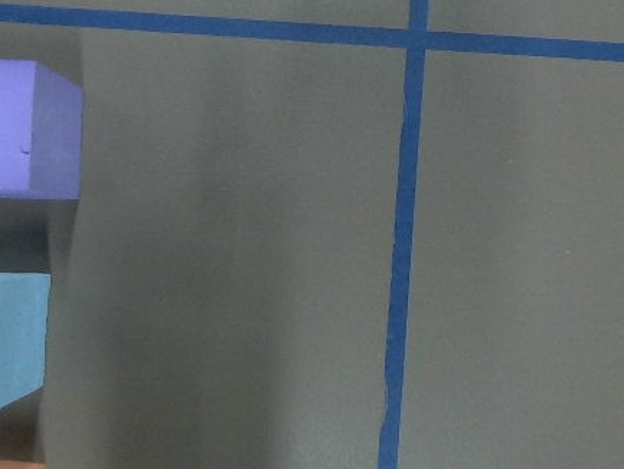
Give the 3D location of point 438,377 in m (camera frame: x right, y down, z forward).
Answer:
(0.066, 0.075, 0.354)

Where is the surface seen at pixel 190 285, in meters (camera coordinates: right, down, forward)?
(-0.064, 0.027, 0.354)

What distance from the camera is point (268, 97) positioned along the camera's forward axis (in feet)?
1.161

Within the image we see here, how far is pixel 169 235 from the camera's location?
354 millimetres

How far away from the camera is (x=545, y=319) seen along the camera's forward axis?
0.353 metres

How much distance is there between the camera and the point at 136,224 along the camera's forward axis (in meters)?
0.354

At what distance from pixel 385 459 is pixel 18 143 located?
23.9cm

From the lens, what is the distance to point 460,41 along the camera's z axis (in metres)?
0.353

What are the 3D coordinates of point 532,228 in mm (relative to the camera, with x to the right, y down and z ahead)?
(117, -3, 353)

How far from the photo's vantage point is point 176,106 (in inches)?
13.94

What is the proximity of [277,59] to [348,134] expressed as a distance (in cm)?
5.6

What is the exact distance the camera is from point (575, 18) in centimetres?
35.3

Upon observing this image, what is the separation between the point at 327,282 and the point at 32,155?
0.518 ft

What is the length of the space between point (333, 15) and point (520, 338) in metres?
0.199

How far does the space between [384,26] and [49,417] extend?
0.273 m

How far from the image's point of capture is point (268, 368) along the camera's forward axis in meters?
0.354

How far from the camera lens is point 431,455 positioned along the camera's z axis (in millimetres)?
354

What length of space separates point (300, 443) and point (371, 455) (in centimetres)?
3.7
